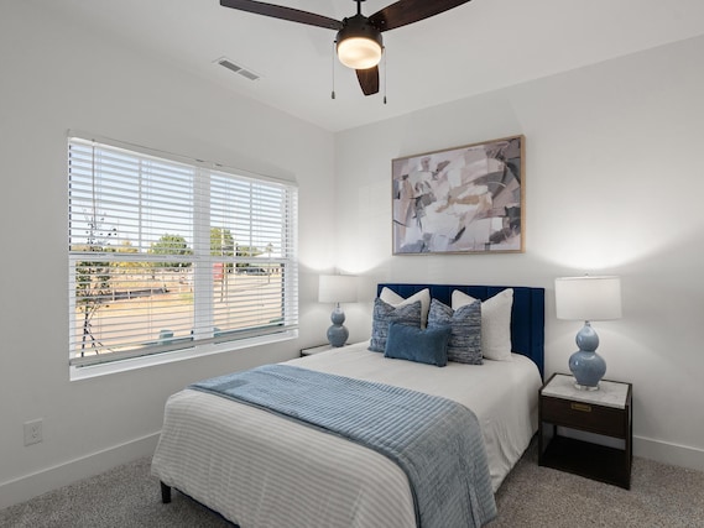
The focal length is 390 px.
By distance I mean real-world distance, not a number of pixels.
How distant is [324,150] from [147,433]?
10.1 feet

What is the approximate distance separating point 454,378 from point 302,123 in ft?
9.69

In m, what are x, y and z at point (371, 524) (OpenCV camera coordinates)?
(0.07, 0.89, 1.33)

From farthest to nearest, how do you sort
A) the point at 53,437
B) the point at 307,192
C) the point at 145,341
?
the point at 307,192 > the point at 145,341 > the point at 53,437

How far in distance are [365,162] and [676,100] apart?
2.59 meters

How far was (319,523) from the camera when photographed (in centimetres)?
143

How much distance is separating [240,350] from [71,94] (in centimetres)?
219

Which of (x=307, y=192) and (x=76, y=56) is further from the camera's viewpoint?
(x=307, y=192)

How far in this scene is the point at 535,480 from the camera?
235cm

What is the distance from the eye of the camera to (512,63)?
9.38 feet

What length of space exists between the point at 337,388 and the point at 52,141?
2274 millimetres

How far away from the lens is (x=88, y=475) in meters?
2.56

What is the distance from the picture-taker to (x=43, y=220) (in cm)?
242

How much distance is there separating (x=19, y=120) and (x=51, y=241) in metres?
0.71

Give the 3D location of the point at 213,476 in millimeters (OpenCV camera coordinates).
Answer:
(-637, 983, 1834)

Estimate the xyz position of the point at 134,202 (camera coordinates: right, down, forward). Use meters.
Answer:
(-1.55, -0.44, 2.86)

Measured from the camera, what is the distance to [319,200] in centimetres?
425

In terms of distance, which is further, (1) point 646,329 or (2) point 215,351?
(2) point 215,351

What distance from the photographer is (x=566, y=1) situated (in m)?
2.18

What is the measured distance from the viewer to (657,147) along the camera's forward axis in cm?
259

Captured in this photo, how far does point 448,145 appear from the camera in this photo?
3.54 metres

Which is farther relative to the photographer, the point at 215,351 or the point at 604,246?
the point at 215,351

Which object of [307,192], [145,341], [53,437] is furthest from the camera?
[307,192]
